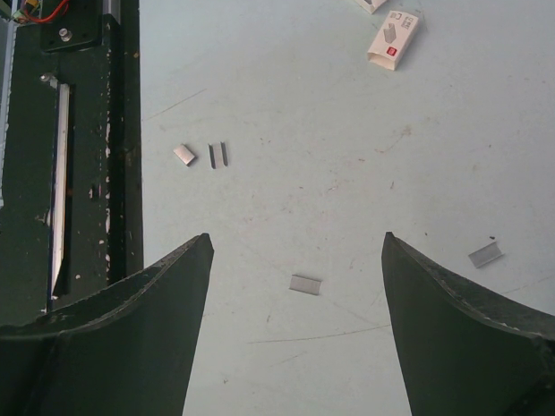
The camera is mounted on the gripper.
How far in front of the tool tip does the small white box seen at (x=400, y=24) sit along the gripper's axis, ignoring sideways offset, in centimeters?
29.2

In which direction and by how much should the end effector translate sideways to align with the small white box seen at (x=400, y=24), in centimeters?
10.2 right

